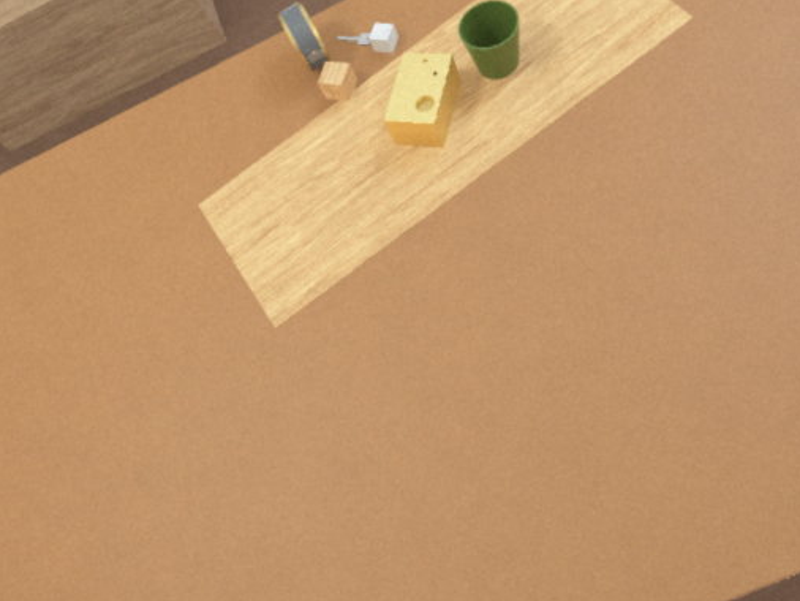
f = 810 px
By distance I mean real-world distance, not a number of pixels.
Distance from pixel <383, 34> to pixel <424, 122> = 18.2 cm
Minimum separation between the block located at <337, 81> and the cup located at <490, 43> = 15.4 cm
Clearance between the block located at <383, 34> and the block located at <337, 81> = 4.7 cm
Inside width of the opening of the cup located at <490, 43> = 6.8 cm
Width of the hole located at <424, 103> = 2.4 cm
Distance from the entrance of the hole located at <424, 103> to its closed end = 1.2 cm
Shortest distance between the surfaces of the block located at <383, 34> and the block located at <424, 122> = 5.8 cm
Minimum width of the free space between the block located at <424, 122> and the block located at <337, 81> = 8.0 cm
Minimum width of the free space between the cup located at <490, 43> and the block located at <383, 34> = 11.5 cm
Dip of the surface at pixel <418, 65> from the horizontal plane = 2°
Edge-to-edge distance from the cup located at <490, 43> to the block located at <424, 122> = 1.7 cm
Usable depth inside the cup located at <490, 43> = 6.7 cm
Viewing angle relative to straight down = 27°
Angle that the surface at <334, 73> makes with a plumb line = 89°
